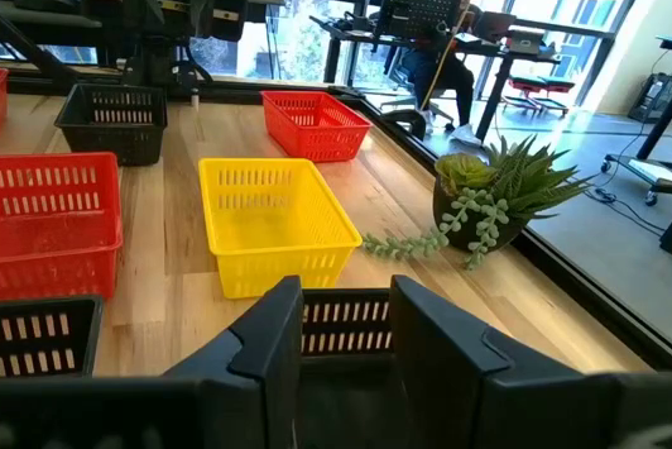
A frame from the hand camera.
**Lateral offset, tool tip to the black basket at (x=129, y=132)?**
left by 8.5 in

**How far are the fingers' ends from the red basket at (x=19, y=239)?**
13.8 in

**After going 20 in forward, am I still short of the small potted plant at (x=490, y=196)?**
nope

**How much further along its pointing direction must the tool tip go to reach the level of the yellow basket at (x=281, y=229)?**
11.6 in

**What forward distance along the approach axis separates the fingertips from the black basket at (x=129, y=132)?**
14.6 in

